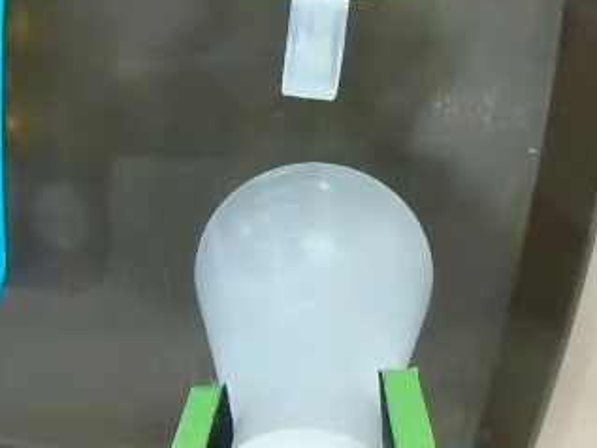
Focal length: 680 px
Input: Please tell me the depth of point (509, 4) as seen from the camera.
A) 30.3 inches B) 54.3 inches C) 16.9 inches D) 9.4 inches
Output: D) 9.4 inches
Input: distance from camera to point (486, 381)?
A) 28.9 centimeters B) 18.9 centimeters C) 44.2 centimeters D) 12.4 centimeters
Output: A) 28.9 centimeters
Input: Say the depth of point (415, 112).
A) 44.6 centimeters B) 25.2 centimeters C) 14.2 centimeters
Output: B) 25.2 centimeters
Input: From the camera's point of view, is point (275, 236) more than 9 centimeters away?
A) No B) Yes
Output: B) Yes
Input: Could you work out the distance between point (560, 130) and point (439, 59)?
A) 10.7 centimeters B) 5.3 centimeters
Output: B) 5.3 centimeters
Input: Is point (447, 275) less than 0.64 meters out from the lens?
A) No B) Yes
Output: B) Yes
